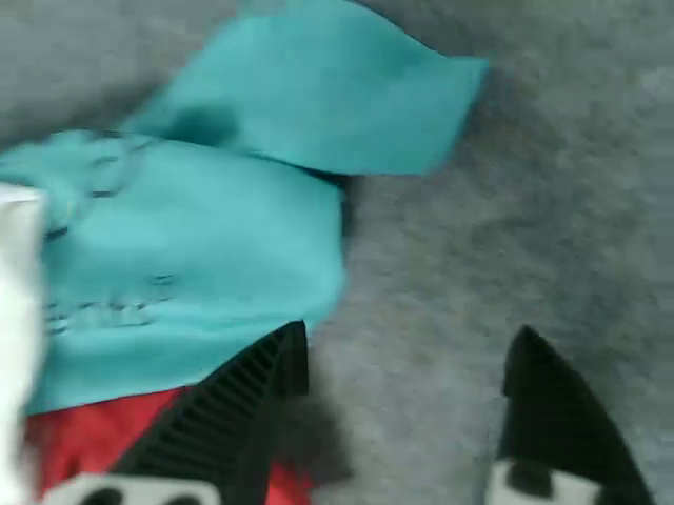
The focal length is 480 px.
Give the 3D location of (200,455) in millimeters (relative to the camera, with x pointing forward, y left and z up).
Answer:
(86, 23, -37)

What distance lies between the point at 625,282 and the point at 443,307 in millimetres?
83

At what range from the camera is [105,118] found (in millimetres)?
215

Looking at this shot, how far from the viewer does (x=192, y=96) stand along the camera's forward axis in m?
0.20

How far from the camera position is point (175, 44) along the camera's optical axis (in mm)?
203

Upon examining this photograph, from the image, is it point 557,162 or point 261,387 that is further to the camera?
point 557,162

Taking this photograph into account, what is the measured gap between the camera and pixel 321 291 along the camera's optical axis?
207 millimetres

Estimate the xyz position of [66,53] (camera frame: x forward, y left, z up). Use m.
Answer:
(0.206, 0.112, 0.084)

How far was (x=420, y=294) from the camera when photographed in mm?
230

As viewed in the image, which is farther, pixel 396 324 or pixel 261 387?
pixel 396 324

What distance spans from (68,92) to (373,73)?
0.13 m

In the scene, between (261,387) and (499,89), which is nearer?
(261,387)

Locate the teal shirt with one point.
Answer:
(212, 210)

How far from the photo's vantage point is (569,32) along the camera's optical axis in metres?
0.19

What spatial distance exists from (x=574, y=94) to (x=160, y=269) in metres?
0.18

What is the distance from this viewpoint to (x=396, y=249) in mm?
223

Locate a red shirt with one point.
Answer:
[96,447]

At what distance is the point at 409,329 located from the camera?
235 millimetres

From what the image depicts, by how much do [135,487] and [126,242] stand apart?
142mm
